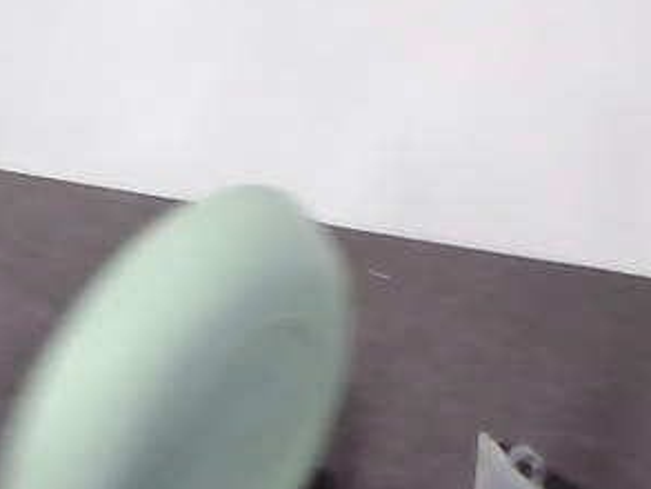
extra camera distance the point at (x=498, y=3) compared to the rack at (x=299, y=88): Not visible.
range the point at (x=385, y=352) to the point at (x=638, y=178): 0.249 m.
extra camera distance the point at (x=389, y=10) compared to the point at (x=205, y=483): 0.443 m.
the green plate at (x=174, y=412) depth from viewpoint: 0.356 m.
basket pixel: Not in this picture.
